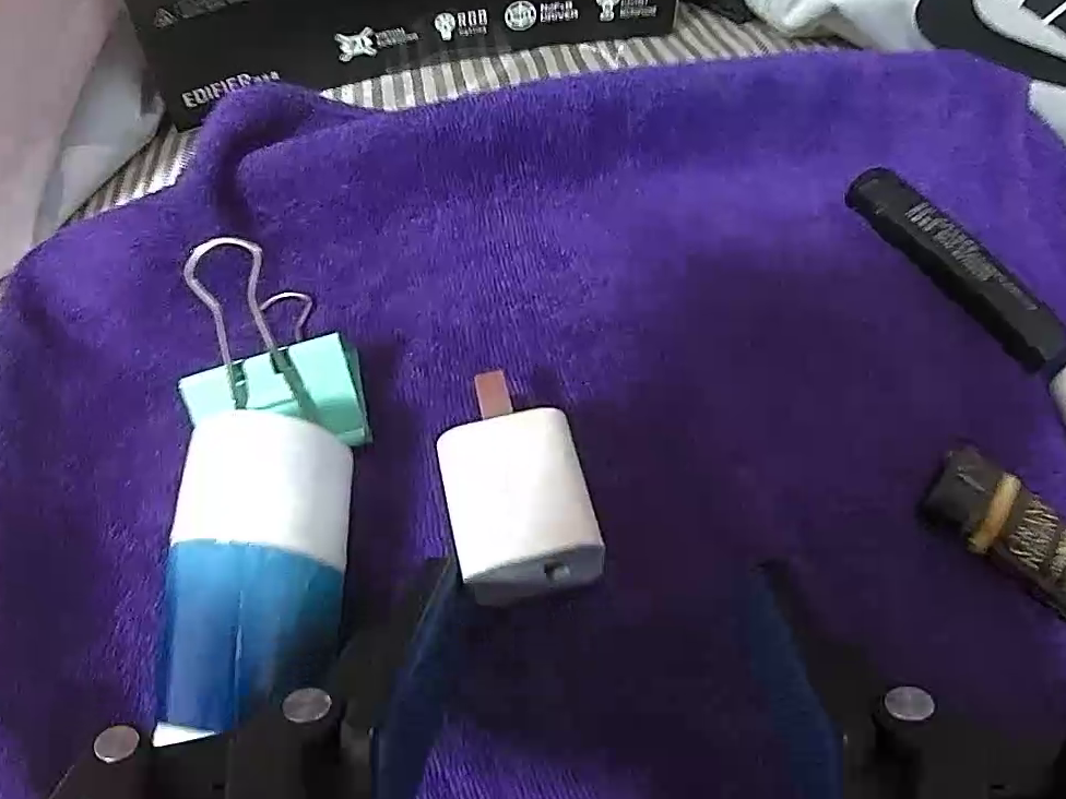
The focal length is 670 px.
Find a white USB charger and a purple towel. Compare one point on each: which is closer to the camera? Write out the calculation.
White USB charger: pixel (519, 505), depth ~ 11.7 cm
Purple towel: pixel (617, 260), depth ~ 17.8 cm
Comparison: 11.7 < 17.8
Closer: white USB charger
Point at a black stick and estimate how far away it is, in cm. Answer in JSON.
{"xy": [956, 265], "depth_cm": 17.3}
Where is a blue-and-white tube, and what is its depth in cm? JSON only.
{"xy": [257, 555], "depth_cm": 10.3}
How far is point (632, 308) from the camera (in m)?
0.171
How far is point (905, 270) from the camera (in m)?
0.183
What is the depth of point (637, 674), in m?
0.128
